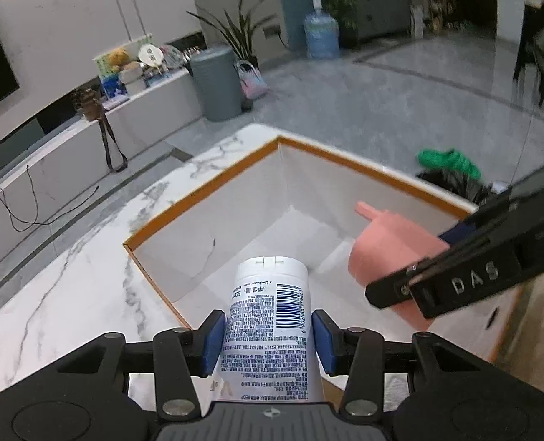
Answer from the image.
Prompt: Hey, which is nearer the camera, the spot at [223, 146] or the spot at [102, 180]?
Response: The spot at [223, 146]

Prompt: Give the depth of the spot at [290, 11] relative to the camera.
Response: 2.07 m

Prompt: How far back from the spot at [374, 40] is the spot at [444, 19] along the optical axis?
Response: 0.48 m

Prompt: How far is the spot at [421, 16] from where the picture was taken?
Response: 2.61 m

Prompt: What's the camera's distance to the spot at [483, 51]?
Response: 2.32 m

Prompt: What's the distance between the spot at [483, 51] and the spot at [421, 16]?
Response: 0.78 m

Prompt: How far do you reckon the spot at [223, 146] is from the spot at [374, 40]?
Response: 2.74 m

